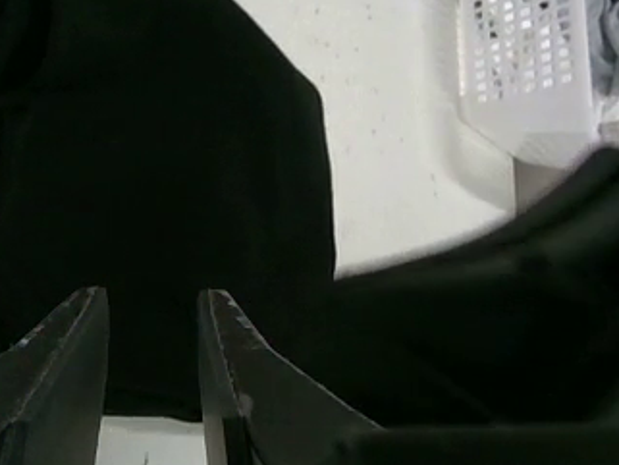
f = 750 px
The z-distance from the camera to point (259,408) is 8.6 cm.
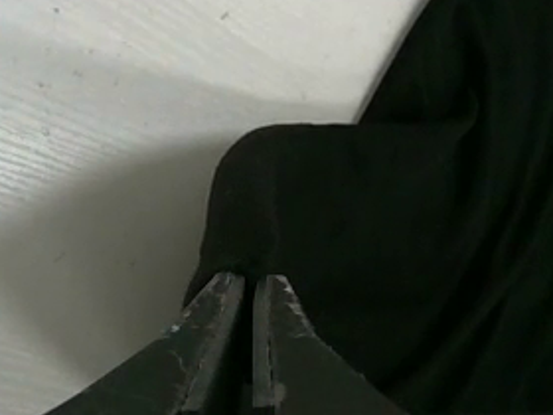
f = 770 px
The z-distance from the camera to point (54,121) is 27.9 cm.
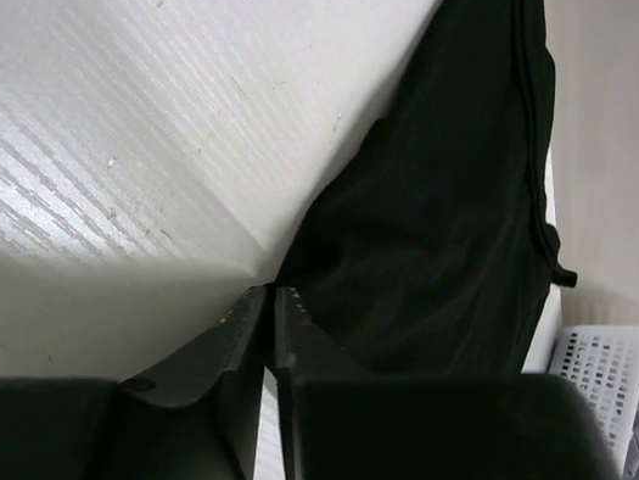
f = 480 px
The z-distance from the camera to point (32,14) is 8.6 cm.
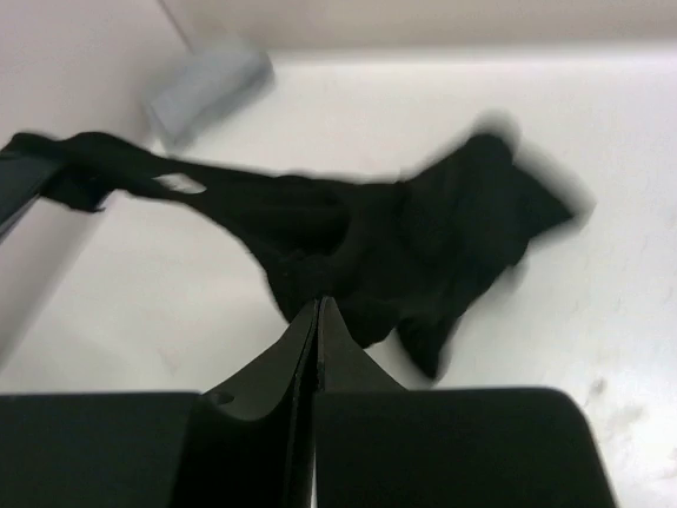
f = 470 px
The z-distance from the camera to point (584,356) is 37.6 cm.
